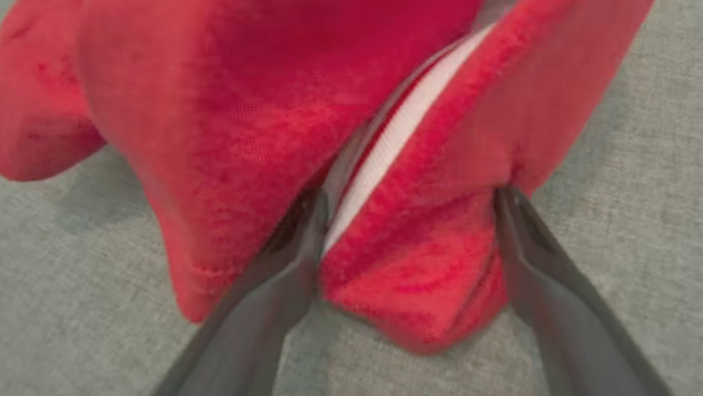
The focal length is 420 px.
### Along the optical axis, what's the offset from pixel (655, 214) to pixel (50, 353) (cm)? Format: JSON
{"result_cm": 2.3}

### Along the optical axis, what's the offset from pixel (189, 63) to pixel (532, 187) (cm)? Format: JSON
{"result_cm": 3.1}

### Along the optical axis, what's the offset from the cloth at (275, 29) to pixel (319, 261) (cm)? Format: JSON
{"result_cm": 2.1}

